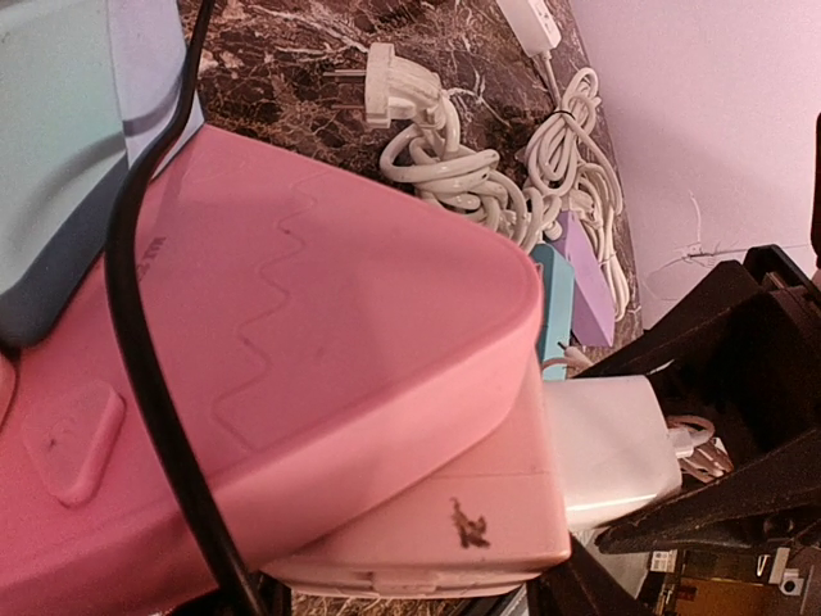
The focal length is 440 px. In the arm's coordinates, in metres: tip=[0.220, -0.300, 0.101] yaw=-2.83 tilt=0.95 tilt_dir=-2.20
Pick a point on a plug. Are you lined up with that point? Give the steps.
Plug: pixel (403, 90)
Where the gripper would land if it went straight down: (410, 543)
Offset right in the image ≈ 0.032 m
Offset up in the image ≈ 0.137 m
Image right, in the arm's axes = (cos(yaw), sin(yaw)) = (cos(-2.83), sin(-2.83)) = (-0.952, -0.307)
Image up, in the arm's axes = (-sin(yaw), cos(yaw)) = (0.307, -0.952)
Move = offset right × image right + offset up × image up = 0.032 × (-0.952, -0.307) + 0.137 × (0.307, -0.952) = (0.012, -0.140) m
New position = tip + move = (0.220, -0.300) + (0.012, -0.140) = (0.232, -0.440) m
Distance to move = √(0.012² + (-0.140)²) = 0.141 m
Lined up (within 0.02 m)? 0.141 ≥ 0.02, so no
